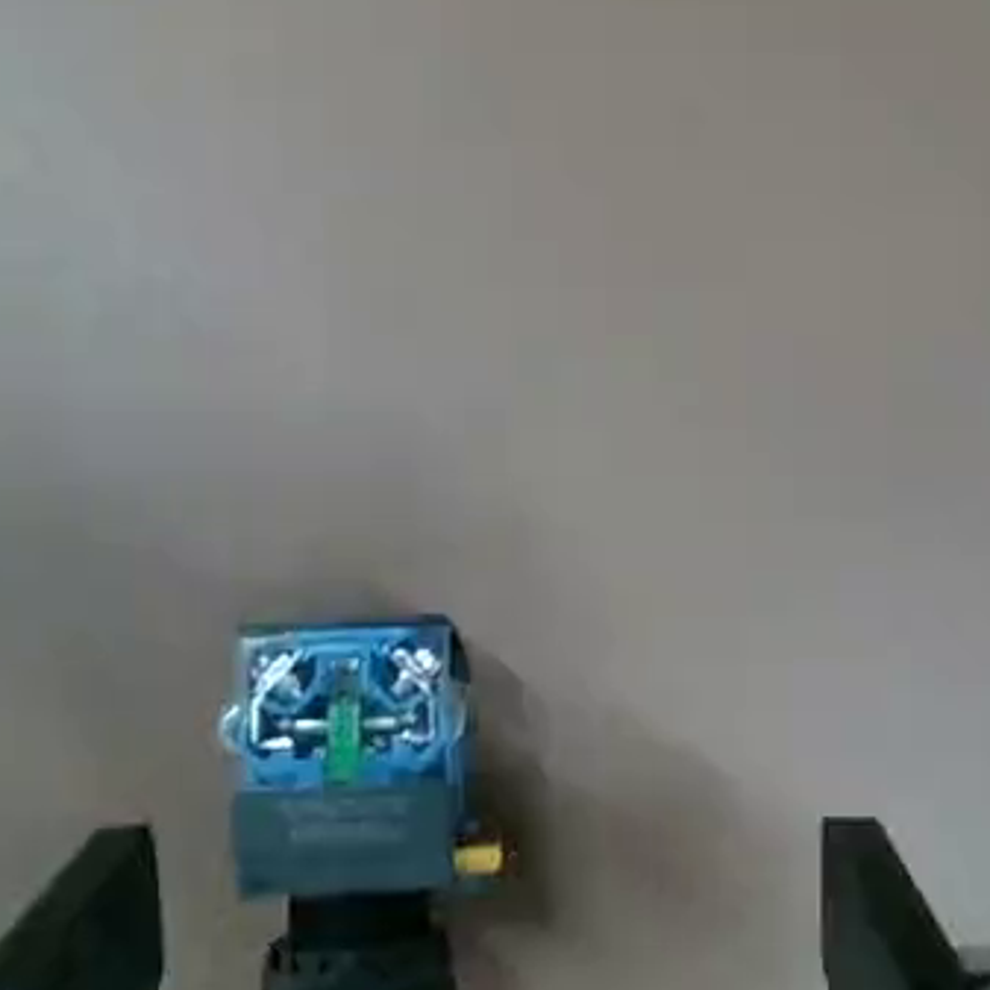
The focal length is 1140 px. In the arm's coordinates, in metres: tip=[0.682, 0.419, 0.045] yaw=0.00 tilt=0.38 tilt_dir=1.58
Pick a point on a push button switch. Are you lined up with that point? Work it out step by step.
Push button switch: pixel (345, 856)
Going straight down, the gripper lands at: (499, 832)
Gap right in the image ≈ -0.019 m
Gap up in the image ≈ -0.002 m
Image right, in the arm's axes = (cos(yaw), sin(yaw)) = (cos(0.00), sin(0.00)) = (1.000, 0.000)
Image up, in the arm's axes = (-sin(yaw), cos(yaw)) = (0.000, 1.000)
Move = gap right · image right + gap up · image up = -0.019 · (1.000, 0.000) + (-0.002) · (0.000, 1.000) = (-0.019, -0.002) m
Target = tip + move = (0.682, 0.419) + (-0.019, -0.002) = (0.663, 0.417) m
Length of the move = √((-0.019)² + (-0.002)²) = 0.019 m
Lined up (within 0.02 m)? 0.019 < 0.02, so yes
